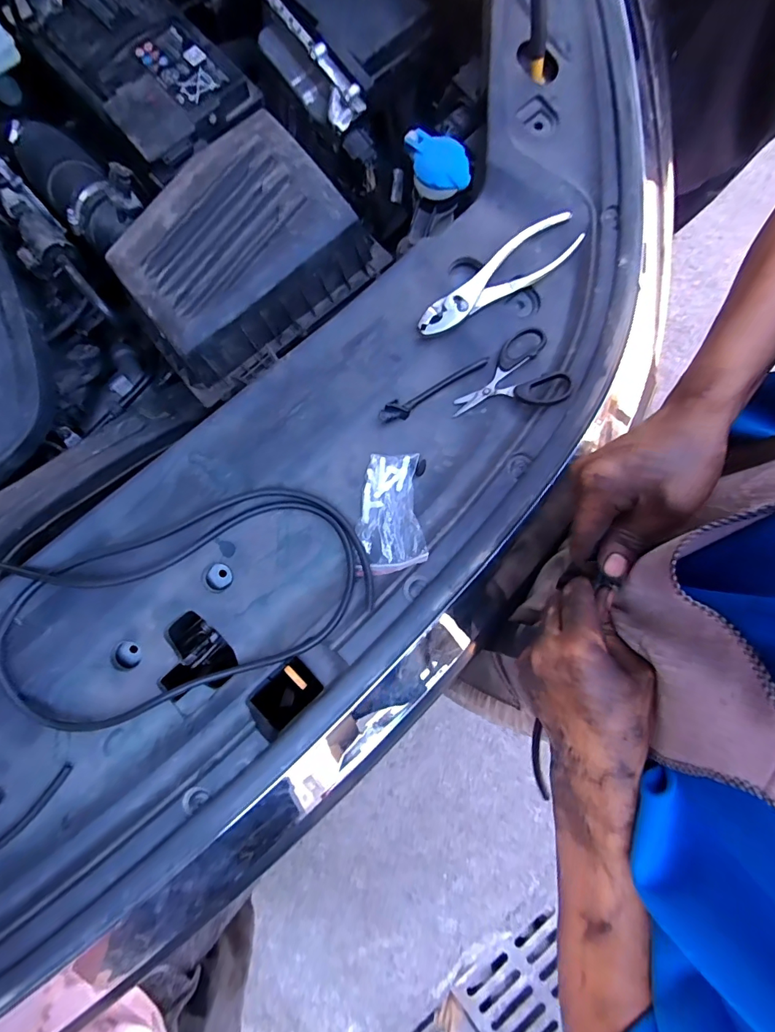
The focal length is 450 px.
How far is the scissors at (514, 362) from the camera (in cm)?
43.4
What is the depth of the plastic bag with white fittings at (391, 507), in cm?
41.4
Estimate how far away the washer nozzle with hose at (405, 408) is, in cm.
44.0
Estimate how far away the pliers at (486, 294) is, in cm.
45.2
